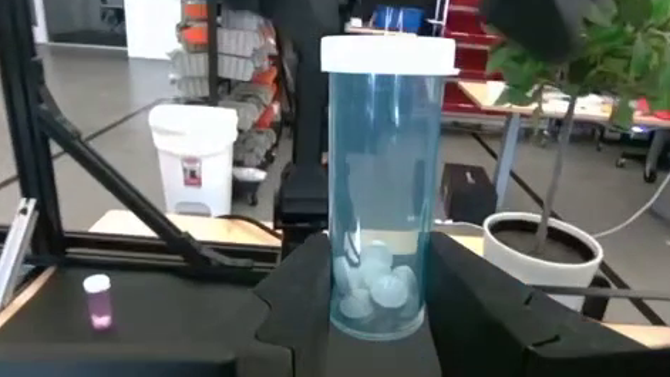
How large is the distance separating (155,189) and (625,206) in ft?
10.326

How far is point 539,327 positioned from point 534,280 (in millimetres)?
490

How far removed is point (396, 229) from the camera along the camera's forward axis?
96mm

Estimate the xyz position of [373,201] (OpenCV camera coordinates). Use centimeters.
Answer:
(0.8, 0.3, 9.5)

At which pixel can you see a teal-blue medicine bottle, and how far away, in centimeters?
(379, 184), 9.4 centimeters

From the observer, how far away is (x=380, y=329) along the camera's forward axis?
100mm

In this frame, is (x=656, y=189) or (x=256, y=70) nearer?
(x=256, y=70)

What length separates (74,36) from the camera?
5.217 m

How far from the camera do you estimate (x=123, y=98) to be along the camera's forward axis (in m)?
4.242

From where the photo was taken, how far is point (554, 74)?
474 mm

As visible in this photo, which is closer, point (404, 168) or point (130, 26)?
point (404, 168)

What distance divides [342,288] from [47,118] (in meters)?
0.609

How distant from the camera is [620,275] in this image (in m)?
2.430

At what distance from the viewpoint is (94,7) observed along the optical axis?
16.771 ft

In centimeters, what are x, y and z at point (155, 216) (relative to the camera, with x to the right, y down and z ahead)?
(-24.8, 3.9, 63.1)

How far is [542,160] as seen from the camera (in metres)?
3.992

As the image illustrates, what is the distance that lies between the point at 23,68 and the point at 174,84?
2.286 m

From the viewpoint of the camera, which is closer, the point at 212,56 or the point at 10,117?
the point at 10,117
